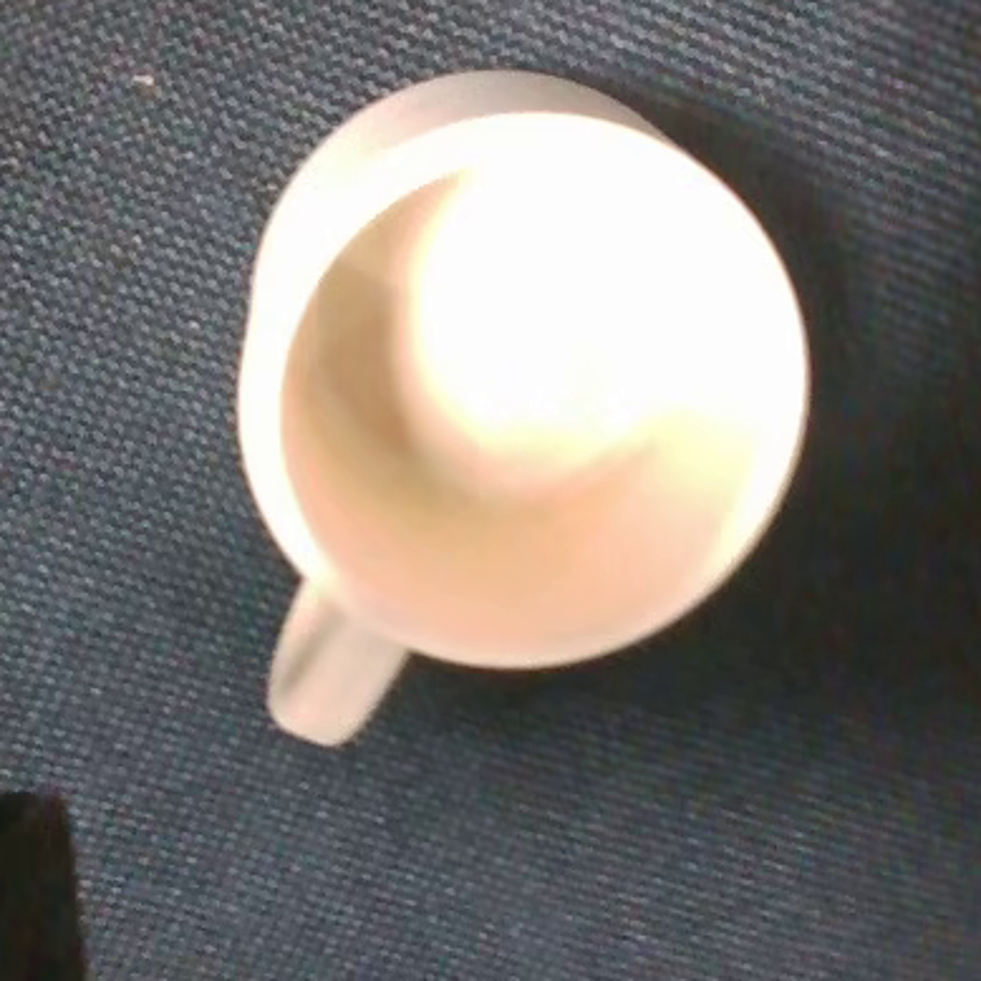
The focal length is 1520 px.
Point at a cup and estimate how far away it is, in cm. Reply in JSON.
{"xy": [525, 371], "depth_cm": 17.7}
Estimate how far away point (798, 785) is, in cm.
20.6
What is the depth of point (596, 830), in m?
0.205
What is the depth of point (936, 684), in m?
0.202
